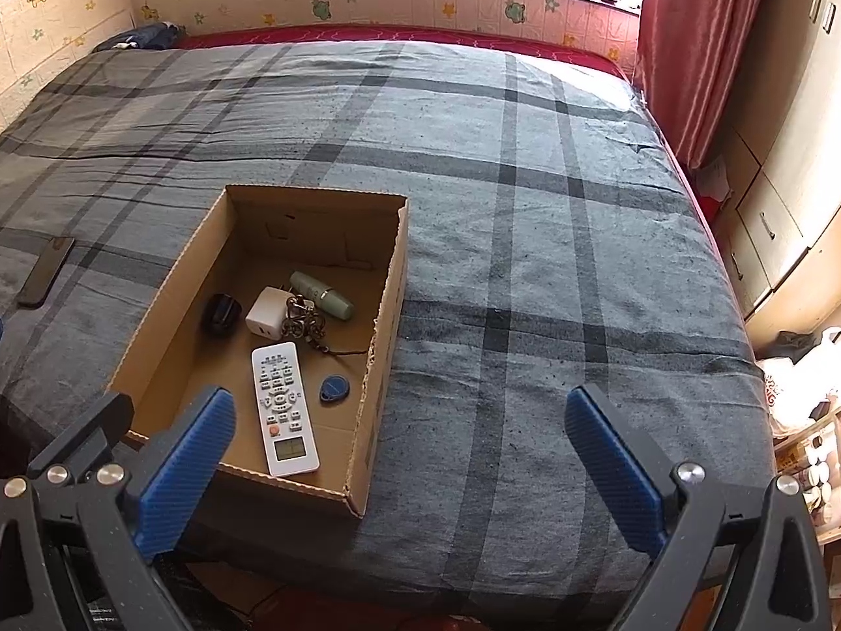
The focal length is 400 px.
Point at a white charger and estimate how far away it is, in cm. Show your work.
Pixel: (266, 315)
Edges: (261, 336), (274, 287)
Size in the image = √((274 − 261)² + (336 − 287)²) = 51 px
True size ≈ 5.6 cm
Depth = focal length × true size ÷ size in the image = 400 × 5.6 ÷ 51 = 43.9 cm
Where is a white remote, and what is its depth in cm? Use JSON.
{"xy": [288, 439], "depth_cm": 33.4}
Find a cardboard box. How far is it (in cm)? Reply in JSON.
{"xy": [259, 233], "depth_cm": 47.4}
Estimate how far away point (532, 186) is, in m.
0.602
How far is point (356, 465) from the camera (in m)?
0.251
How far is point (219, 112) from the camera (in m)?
0.781
